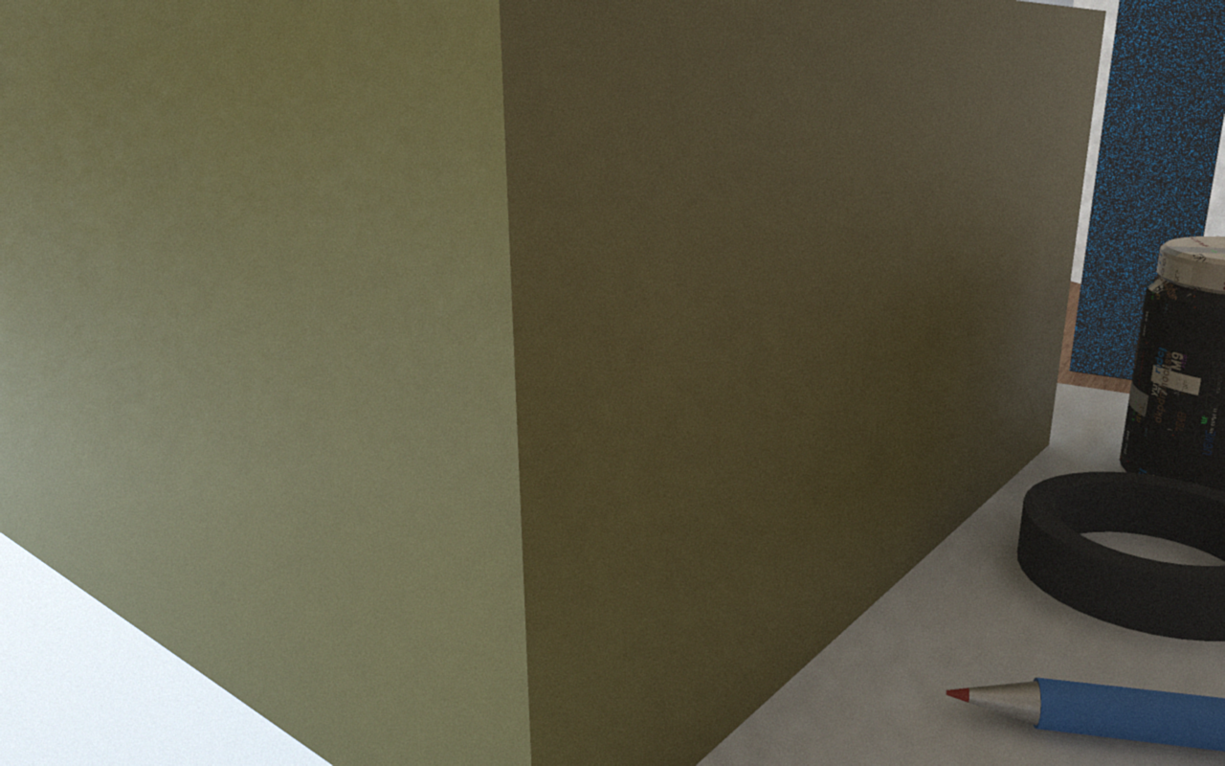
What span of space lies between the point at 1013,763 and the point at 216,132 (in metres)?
0.285

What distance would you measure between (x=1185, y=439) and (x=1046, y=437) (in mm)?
85

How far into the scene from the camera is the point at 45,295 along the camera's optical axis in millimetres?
350

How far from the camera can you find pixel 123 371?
1.062 ft

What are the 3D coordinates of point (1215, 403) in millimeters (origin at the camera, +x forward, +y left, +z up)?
(439, -266, -9)

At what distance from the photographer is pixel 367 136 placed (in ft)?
0.706

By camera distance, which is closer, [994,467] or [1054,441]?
[994,467]

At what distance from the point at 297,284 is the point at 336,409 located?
32mm

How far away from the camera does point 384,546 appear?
0.250 metres

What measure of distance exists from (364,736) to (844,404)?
0.590 ft

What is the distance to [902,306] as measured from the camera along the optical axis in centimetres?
35.0

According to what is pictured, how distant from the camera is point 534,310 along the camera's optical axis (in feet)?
0.671

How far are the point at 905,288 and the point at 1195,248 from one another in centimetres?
19.7

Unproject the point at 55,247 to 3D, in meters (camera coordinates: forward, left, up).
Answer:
(0.335, 0.188, 0.046)

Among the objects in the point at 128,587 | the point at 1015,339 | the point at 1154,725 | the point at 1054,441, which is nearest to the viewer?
the point at 1154,725

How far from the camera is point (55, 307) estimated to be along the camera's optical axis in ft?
1.137

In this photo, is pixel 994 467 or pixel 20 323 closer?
pixel 20 323

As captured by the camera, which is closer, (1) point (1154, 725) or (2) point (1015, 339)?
(1) point (1154, 725)

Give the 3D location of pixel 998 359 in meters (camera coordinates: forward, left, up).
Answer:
(0.444, -0.172, 0.010)

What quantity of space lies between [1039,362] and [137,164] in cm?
41.1

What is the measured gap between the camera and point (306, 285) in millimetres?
244

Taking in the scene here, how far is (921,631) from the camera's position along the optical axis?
1.193ft

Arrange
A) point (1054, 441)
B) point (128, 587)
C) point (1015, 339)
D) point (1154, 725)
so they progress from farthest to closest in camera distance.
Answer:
1. point (1054, 441)
2. point (1015, 339)
3. point (128, 587)
4. point (1154, 725)
